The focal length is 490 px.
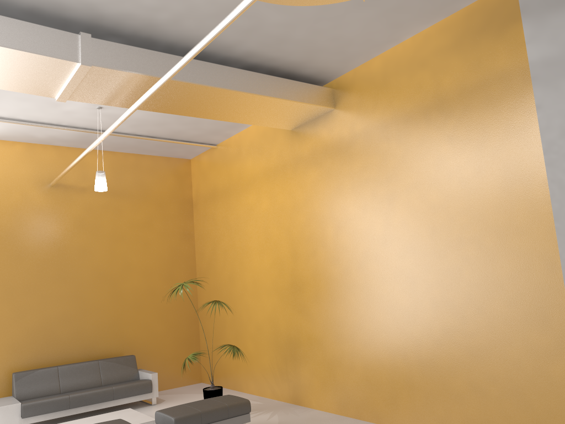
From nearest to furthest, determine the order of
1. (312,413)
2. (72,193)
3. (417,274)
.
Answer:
(417,274) < (312,413) < (72,193)

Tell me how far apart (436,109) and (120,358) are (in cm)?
648

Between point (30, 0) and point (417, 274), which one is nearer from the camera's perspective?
point (30, 0)

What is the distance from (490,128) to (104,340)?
710cm

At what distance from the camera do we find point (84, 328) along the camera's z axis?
332 inches

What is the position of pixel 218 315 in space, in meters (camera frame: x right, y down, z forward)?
(-1.19, 1.93, 9.11)

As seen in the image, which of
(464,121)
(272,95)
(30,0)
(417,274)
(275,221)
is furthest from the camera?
(275,221)

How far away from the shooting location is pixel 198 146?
30.8 ft

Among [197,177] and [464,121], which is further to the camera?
[197,177]

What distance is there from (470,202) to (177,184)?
6.39 m

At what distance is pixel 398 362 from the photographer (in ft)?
18.8

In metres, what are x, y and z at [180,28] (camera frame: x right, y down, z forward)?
(-1.07, -1.93, 5.16)

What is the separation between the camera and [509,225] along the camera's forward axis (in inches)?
185

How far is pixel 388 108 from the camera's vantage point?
5.96 meters

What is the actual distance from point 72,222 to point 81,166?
1.05 metres

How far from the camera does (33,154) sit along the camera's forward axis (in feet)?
27.6

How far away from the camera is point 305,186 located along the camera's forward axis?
7197 mm

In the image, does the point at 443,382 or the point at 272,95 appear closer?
the point at 443,382

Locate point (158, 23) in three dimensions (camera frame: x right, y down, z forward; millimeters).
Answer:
(-1271, -1933, 5020)

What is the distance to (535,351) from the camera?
448 centimetres

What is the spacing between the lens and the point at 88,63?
15.5 ft

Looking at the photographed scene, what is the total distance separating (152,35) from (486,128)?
11.9 ft

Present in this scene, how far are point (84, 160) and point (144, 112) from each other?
219cm
